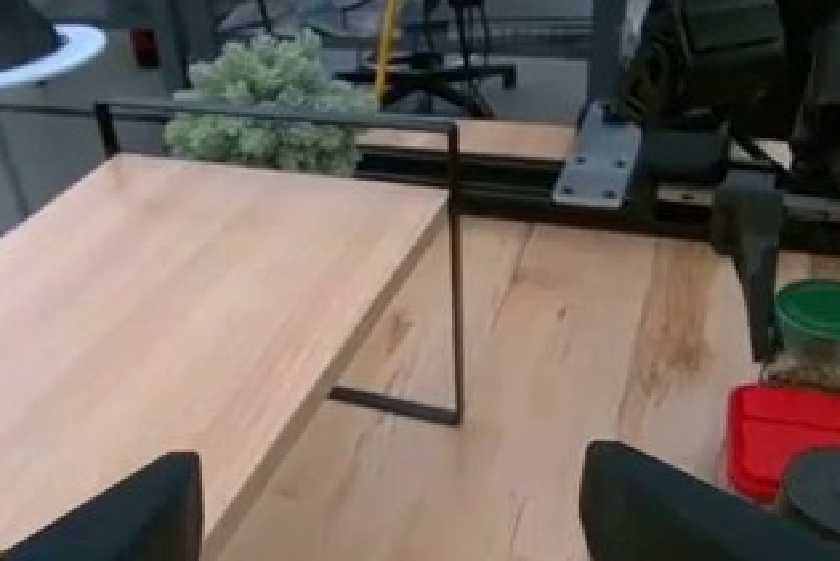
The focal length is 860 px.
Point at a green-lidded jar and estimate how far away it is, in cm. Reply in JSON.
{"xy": [833, 315], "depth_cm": 36.9}
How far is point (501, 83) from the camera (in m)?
2.745
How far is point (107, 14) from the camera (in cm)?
277.7
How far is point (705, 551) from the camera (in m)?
0.077
